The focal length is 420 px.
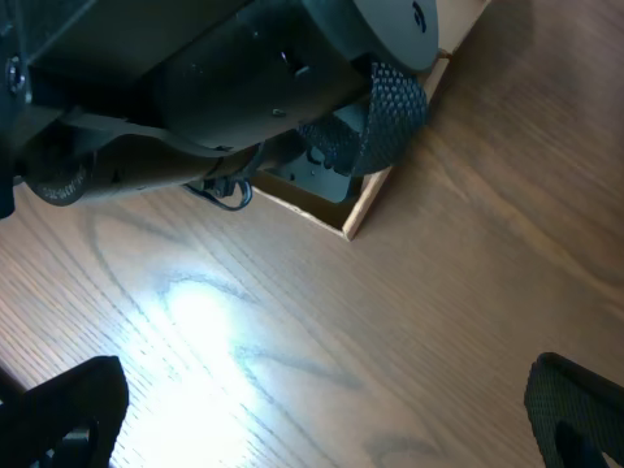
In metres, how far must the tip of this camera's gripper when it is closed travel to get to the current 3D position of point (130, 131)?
0.076

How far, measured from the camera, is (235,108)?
99 mm

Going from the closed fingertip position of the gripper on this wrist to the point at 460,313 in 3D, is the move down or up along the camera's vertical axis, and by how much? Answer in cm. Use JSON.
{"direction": "down", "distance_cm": 3.3}

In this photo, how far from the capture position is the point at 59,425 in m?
0.075

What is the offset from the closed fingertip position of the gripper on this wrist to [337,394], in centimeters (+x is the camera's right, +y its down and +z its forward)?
(1.9, 10.3, 26.5)

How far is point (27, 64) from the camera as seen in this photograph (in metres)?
0.080

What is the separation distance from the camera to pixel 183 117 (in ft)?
0.337

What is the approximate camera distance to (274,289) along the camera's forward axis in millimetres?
371

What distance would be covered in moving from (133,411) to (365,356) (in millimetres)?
213

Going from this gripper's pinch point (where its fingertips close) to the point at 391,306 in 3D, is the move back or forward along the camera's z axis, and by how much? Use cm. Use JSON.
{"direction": "forward", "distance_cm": 26.4}

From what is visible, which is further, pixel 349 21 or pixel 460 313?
pixel 460 313

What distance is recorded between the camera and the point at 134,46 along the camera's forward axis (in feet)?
0.269

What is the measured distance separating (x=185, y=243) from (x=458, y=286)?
0.793 ft

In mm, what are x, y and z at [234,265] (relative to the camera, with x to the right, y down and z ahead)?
(-68, 28, 376)

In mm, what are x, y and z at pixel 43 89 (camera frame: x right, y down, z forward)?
(-52, -28, 83)

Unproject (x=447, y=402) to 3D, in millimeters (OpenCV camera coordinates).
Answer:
(114, 141, 349)

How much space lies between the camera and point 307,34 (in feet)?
0.271

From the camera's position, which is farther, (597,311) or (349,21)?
(597,311)

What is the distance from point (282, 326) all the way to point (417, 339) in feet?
0.381

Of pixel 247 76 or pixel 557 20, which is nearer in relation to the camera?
pixel 247 76

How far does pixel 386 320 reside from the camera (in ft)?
1.176

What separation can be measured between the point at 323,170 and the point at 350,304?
7.35 inches

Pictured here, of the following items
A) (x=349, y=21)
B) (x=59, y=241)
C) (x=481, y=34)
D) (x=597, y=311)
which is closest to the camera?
(x=349, y=21)

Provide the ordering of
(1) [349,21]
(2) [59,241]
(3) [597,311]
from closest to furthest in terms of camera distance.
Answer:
1. (1) [349,21]
2. (3) [597,311]
3. (2) [59,241]

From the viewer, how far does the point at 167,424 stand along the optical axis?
14.75 inches

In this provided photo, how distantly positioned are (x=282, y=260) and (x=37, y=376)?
25.2 cm

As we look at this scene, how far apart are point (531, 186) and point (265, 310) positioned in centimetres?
25.0
